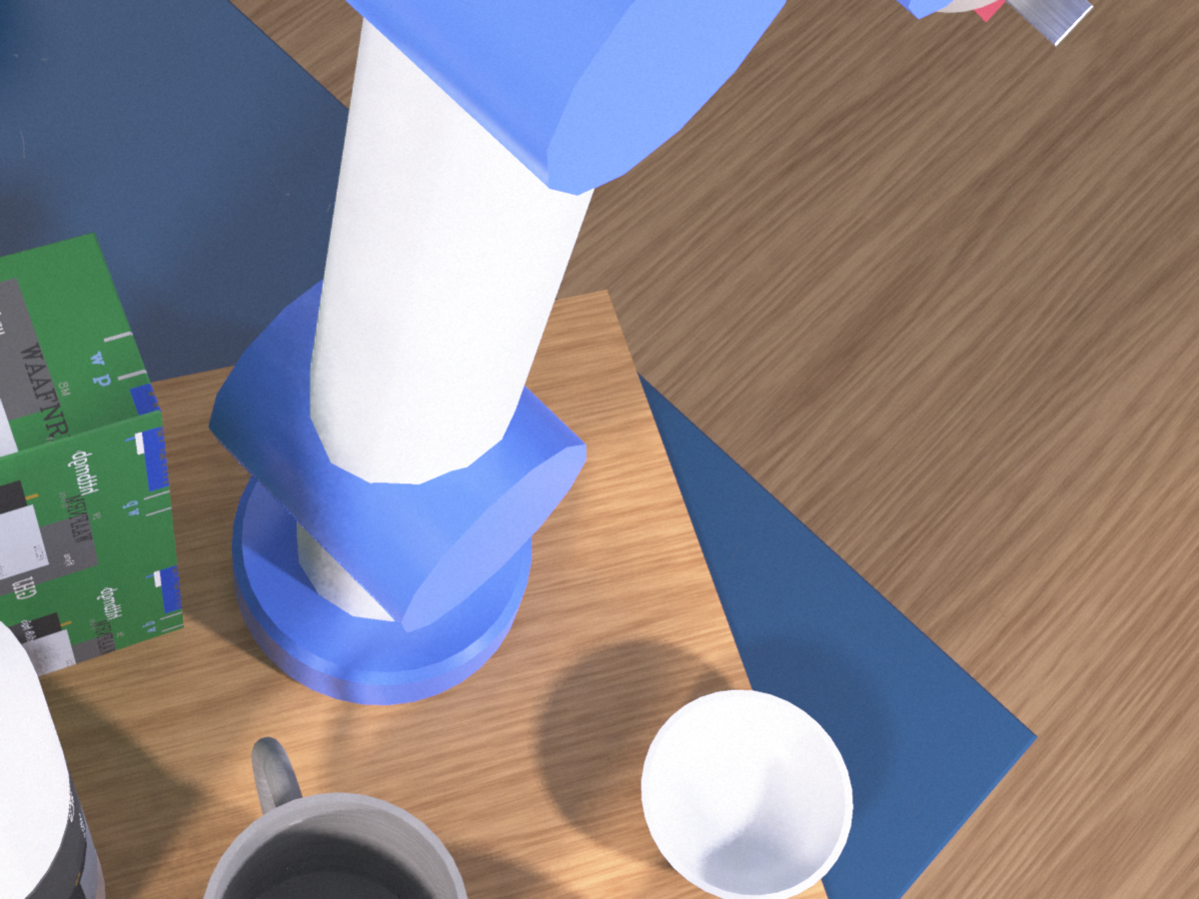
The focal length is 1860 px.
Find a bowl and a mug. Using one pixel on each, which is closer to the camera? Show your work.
Bowl: at (746, 796), depth ~ 77.7 cm
Mug: at (330, 845), depth ~ 69.6 cm
Compare the depths: 69.6 < 77.7
Closer to the camera: mug
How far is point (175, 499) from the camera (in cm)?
79.5
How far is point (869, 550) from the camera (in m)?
1.63
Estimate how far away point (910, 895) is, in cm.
150.5
